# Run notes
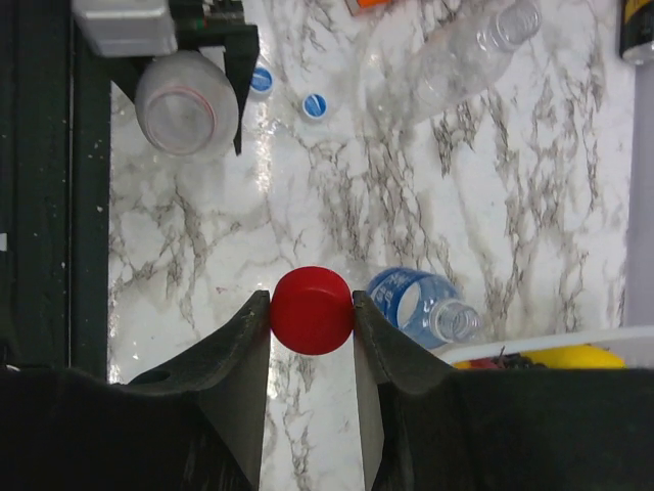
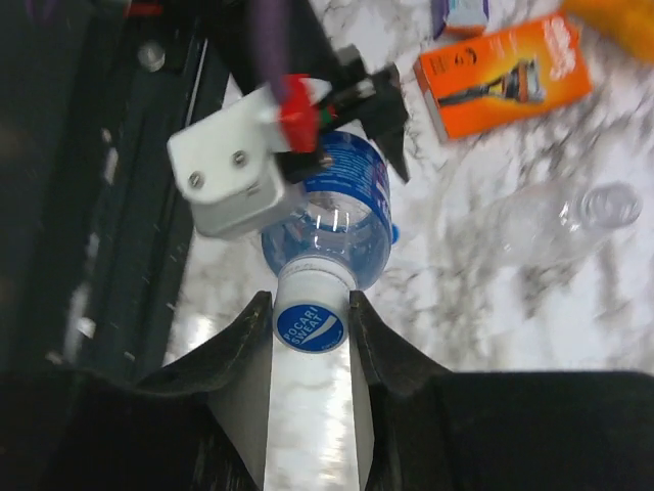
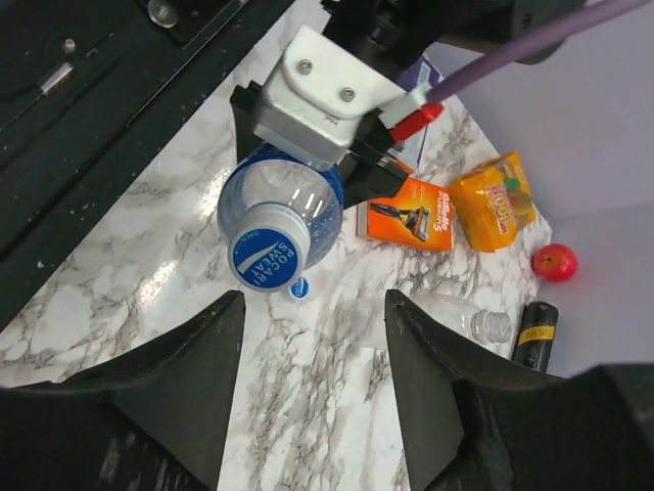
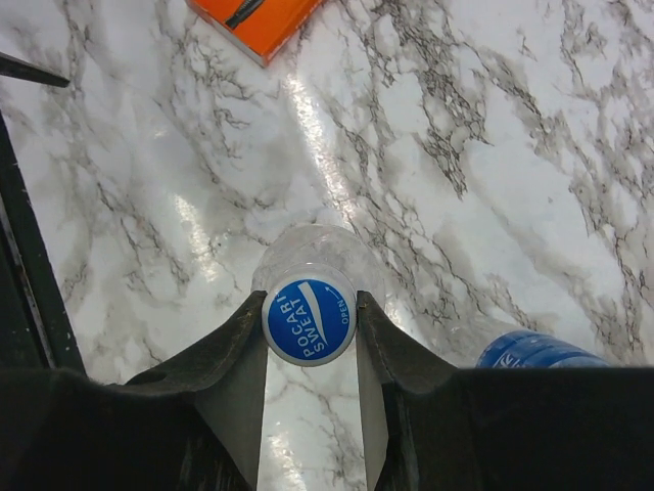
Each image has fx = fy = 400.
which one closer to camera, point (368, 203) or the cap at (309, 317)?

the cap at (309, 317)

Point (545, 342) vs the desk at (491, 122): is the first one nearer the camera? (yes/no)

yes

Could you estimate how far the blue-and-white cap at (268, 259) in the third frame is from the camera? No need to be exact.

151 millimetres

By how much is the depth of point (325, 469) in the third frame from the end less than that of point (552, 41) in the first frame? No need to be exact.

130 millimetres

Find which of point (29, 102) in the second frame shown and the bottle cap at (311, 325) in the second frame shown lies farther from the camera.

point (29, 102) in the second frame shown

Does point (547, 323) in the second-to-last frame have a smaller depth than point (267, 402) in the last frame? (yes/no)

no

